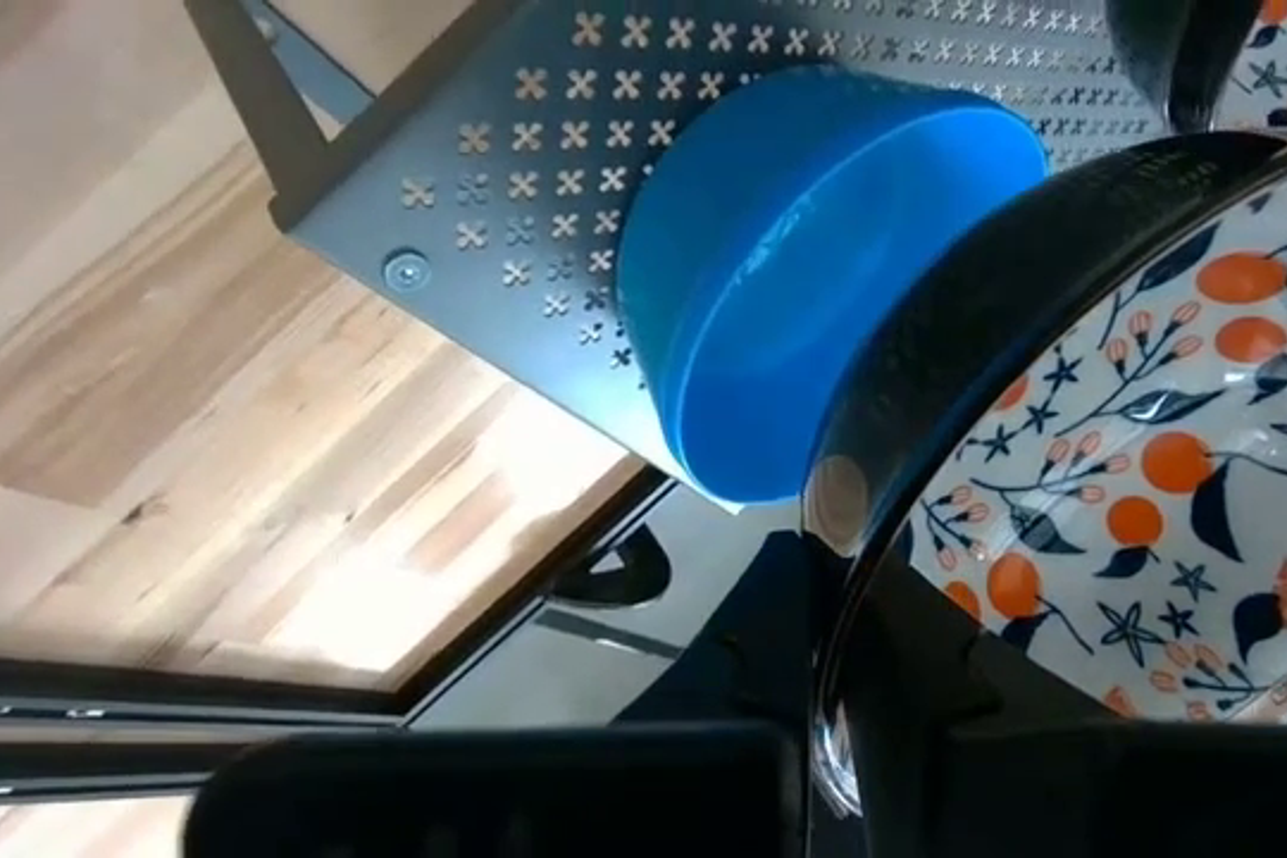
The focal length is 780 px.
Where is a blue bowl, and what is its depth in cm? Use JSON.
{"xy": [756, 308], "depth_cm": 23.6}
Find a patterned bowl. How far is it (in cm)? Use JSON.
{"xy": [1192, 468], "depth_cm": 15.0}
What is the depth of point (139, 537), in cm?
33.6
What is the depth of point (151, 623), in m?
0.370
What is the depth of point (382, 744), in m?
0.035
